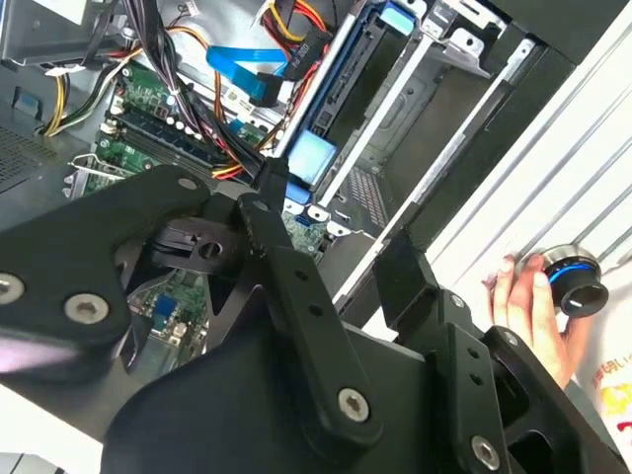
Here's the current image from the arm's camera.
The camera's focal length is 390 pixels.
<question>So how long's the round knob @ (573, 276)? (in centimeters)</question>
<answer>7.7 cm</answer>
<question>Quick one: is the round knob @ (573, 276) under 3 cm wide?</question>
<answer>nope</answer>
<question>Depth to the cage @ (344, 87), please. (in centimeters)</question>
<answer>21.0 cm</answer>
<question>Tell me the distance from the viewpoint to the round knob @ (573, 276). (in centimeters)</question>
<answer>39.6 cm</answer>
